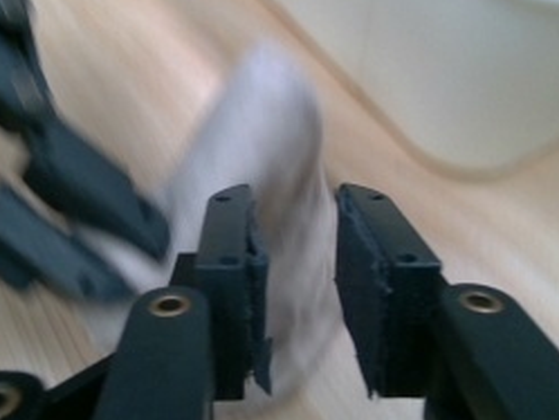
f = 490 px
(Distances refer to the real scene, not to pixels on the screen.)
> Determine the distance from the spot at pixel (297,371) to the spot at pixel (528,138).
10.2 centimetres
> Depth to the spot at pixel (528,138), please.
15.7 centimetres
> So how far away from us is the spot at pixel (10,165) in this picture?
17.2 centimetres
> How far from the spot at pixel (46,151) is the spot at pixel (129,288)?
3.5 centimetres
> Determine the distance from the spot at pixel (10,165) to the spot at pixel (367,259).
14.9 centimetres
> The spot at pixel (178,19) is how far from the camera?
21.9 centimetres
